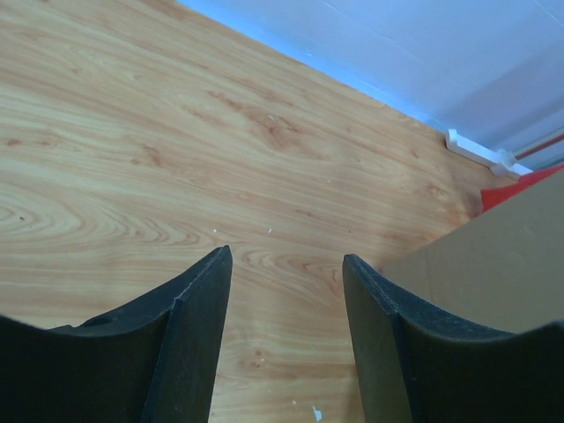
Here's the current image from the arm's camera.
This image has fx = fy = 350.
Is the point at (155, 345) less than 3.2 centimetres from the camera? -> Nope
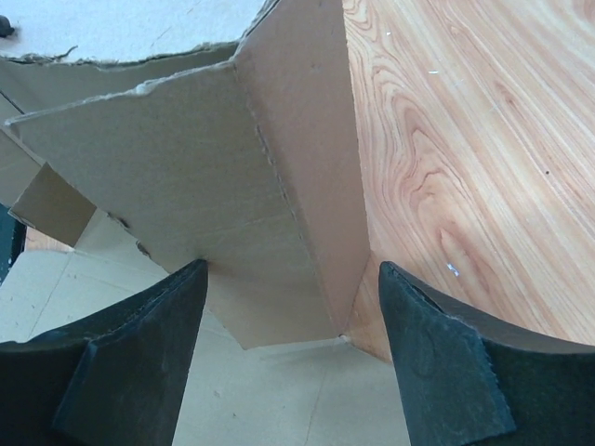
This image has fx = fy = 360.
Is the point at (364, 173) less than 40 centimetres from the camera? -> Yep
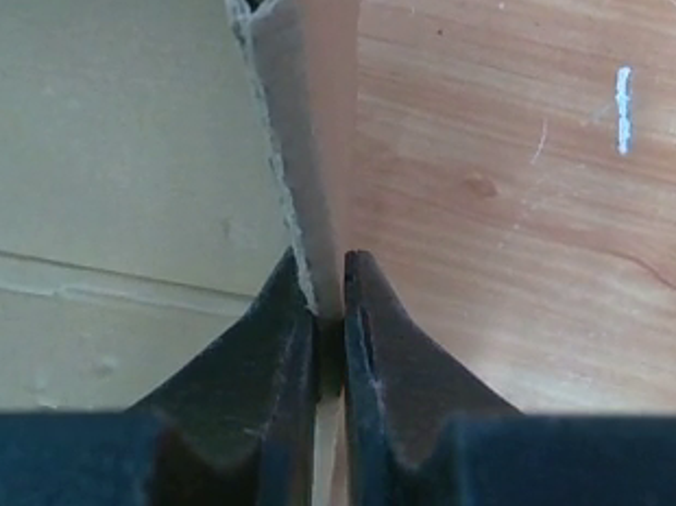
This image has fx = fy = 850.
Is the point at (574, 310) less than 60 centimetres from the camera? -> Yep
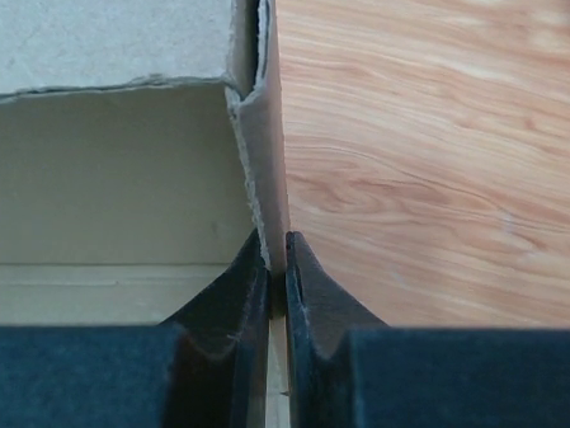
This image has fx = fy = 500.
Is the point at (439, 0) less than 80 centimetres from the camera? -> Yep
